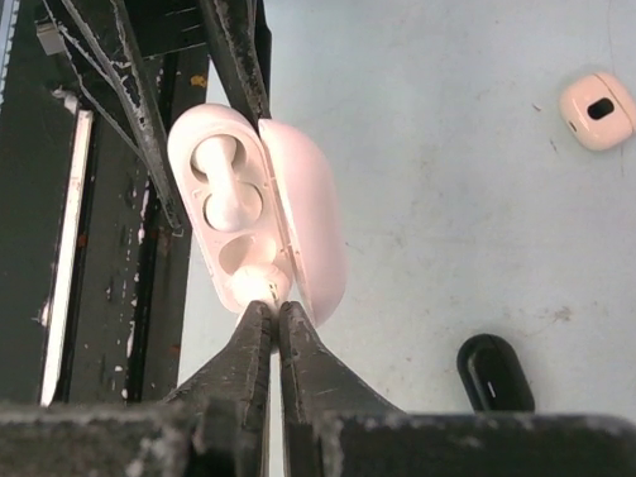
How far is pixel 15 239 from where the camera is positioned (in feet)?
1.23

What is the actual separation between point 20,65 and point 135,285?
0.625 feet

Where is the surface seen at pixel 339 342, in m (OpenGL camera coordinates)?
(0.014, -0.072, -0.381)

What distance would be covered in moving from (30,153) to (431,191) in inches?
11.60

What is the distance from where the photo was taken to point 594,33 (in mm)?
432

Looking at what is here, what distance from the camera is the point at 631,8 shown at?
437 mm

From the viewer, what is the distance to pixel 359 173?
402 mm

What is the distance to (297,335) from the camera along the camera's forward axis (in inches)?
4.49

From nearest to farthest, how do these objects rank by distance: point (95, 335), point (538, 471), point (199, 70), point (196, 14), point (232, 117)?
point (538, 471)
point (232, 117)
point (196, 14)
point (95, 335)
point (199, 70)

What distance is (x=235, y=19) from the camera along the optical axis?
0.14 meters

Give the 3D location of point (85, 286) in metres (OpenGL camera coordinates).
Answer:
(-0.165, -0.034, -0.374)

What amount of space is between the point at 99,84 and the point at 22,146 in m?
0.25

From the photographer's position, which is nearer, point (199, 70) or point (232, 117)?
point (232, 117)

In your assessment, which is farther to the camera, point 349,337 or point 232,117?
point 349,337

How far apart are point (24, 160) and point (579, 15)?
1.420ft

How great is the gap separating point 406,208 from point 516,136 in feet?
0.33

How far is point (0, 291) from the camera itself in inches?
14.44

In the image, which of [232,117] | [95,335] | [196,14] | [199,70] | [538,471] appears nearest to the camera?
[538,471]

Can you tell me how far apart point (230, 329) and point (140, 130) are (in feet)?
0.82

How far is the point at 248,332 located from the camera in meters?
0.12

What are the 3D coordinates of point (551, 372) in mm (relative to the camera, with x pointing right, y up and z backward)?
(161, -93, -387)

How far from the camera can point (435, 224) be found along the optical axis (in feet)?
1.31

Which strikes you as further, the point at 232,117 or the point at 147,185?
the point at 147,185
